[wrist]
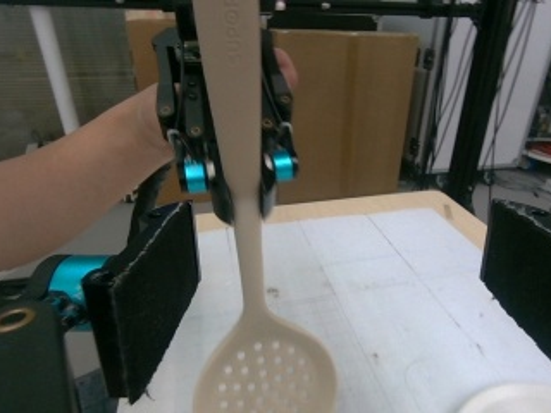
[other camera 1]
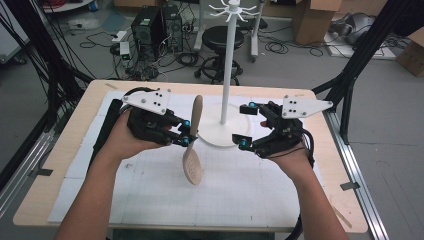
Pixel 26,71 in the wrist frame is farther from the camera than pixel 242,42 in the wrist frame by 2252 millimeters.
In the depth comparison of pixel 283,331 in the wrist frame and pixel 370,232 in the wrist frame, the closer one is pixel 283,331 in the wrist frame.
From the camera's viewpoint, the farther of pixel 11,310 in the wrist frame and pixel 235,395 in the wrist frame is pixel 235,395 in the wrist frame.
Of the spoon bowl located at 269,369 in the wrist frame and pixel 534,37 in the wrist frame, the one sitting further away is pixel 534,37 in the wrist frame.
